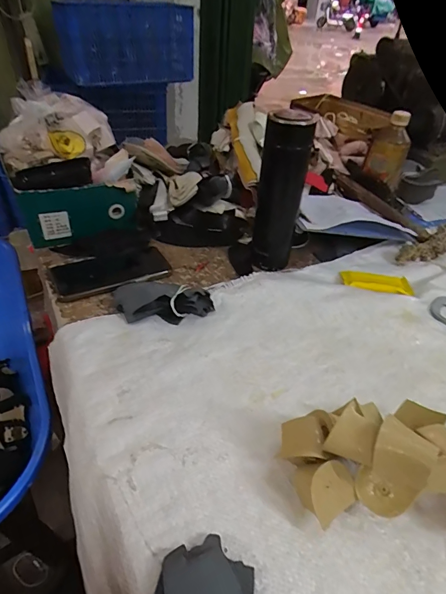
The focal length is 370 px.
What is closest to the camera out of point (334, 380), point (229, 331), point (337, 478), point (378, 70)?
point (337, 478)

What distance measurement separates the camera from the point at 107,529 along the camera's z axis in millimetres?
304

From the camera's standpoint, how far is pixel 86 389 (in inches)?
15.43

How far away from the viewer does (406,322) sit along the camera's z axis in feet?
1.660

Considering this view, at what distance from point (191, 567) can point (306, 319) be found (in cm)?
31.9

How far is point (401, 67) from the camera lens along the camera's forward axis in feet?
2.823

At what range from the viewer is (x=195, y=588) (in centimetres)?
25.8

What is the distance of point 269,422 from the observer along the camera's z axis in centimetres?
38.4

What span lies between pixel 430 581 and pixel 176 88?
279.1 cm

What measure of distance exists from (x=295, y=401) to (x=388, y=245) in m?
0.388

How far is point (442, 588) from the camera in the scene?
286 mm

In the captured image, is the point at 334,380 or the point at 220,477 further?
the point at 334,380

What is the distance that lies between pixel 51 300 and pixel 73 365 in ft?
0.421

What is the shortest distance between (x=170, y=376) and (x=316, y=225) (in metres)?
0.328

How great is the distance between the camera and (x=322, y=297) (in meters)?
0.534

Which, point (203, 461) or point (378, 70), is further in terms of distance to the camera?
point (378, 70)

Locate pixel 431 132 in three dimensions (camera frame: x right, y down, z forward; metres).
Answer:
(0.478, -0.377, 0.844)

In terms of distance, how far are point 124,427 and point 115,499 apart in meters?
0.066

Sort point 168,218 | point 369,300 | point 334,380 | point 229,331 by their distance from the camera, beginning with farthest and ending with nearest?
point 168,218
point 369,300
point 229,331
point 334,380

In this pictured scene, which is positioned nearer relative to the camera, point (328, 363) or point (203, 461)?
point (203, 461)

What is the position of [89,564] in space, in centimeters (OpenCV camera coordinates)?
(-11.3, 22.6, 31.1)

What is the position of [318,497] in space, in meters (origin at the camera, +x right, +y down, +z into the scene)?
(0.077, 0.164, 0.300)

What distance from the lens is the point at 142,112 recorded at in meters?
2.098
